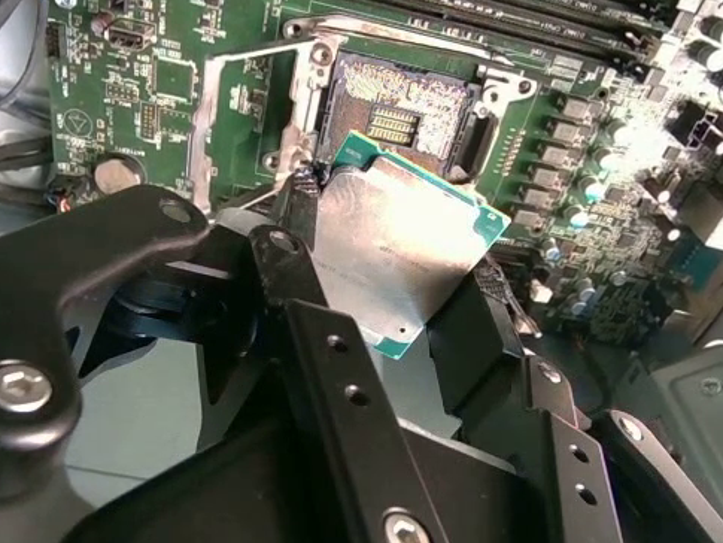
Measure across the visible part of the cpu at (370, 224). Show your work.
True size ≈ 4.1 cm
Edges: (323, 186), (452, 292)
Size in the image = sqrt((452 - 323)^2 + (292 - 186)^2) = 167 px
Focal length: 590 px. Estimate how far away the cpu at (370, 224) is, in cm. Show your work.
Depth = focal length * true size / size in the image = 590 * 4.1 / 167 = 14.5 cm
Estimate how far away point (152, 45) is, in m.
0.23
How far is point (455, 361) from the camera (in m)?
0.13
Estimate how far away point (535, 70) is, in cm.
23.4
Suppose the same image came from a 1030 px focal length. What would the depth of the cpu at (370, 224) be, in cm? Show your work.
Depth = focal length * true size / size in the image = 1030 * 4.1 / 167 = 25.3 cm
